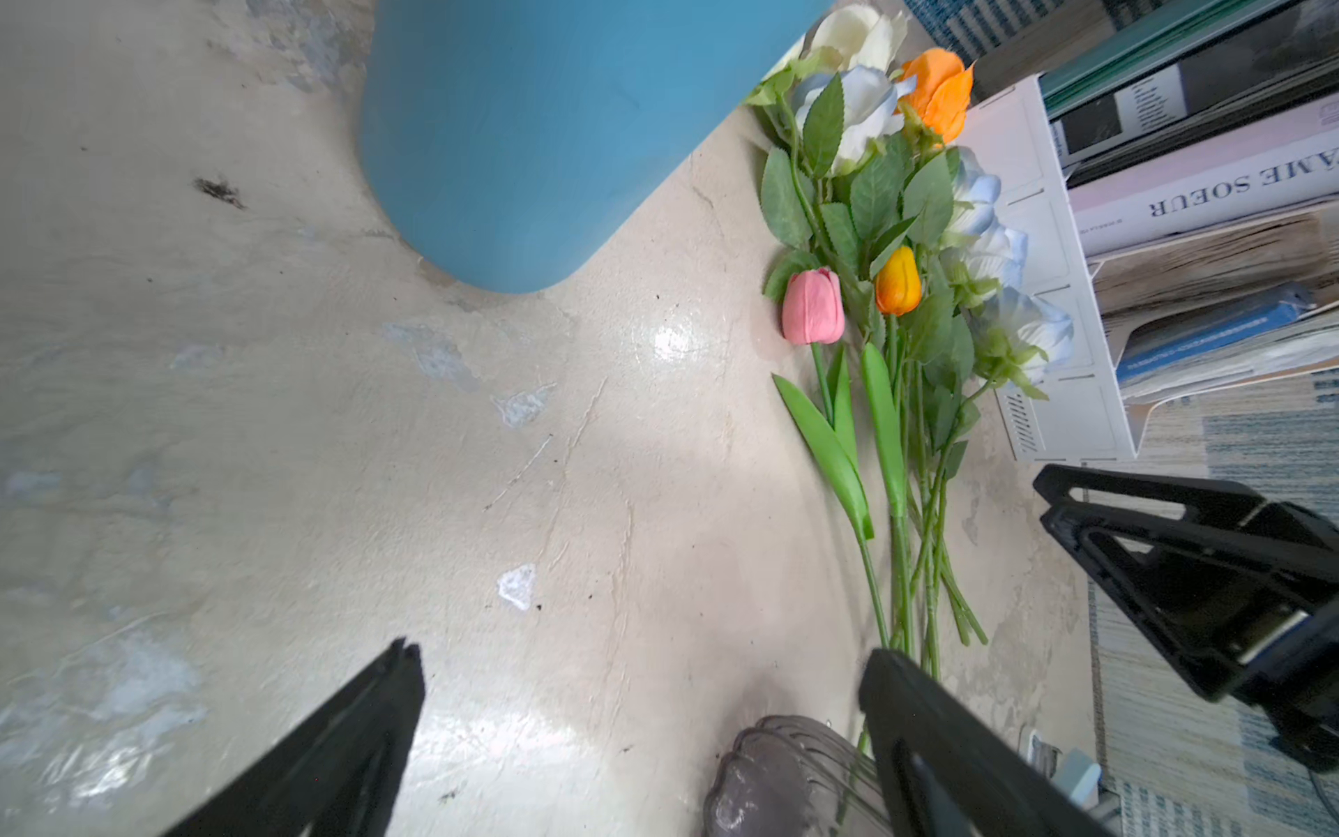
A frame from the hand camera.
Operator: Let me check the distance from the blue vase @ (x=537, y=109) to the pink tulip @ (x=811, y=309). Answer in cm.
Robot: About 20.6 cm.
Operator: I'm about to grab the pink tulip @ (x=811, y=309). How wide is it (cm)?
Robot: I'd estimate 3.4 cm.
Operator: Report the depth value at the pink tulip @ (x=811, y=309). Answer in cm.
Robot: That's 27.4 cm.
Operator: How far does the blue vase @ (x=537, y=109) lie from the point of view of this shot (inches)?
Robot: Approximately 4.2 in.
